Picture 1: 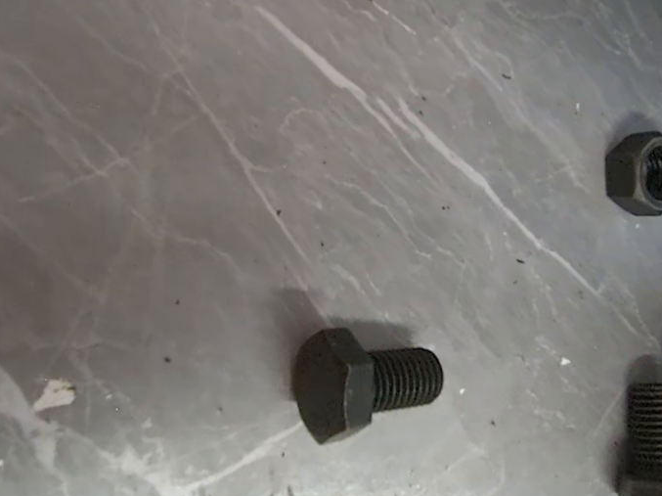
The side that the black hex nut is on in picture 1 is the right.
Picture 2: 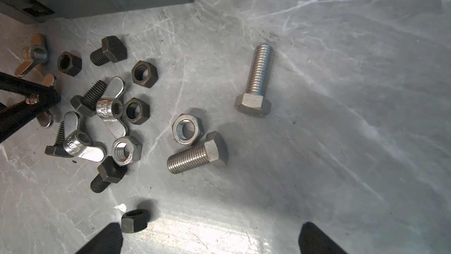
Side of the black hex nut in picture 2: left.
